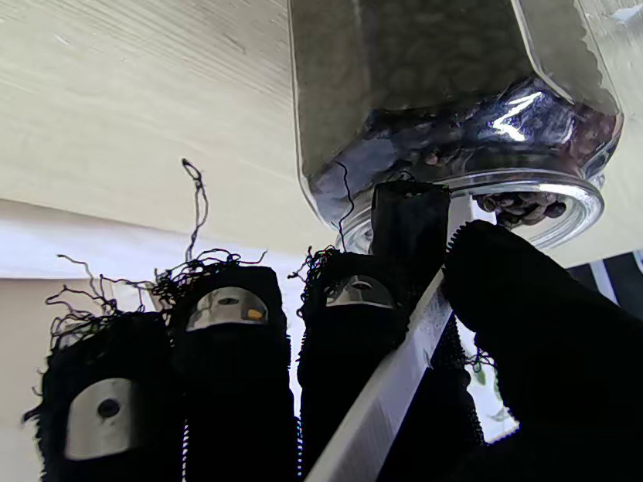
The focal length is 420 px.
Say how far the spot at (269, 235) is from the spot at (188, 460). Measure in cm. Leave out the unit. 45.1
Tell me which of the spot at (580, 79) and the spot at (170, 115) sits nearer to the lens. spot at (580, 79)
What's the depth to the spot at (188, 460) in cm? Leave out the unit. 6.8
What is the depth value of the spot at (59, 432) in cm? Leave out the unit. 6.4
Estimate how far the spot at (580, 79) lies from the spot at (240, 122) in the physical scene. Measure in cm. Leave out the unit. 22.6
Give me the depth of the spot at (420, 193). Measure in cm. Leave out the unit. 10.7
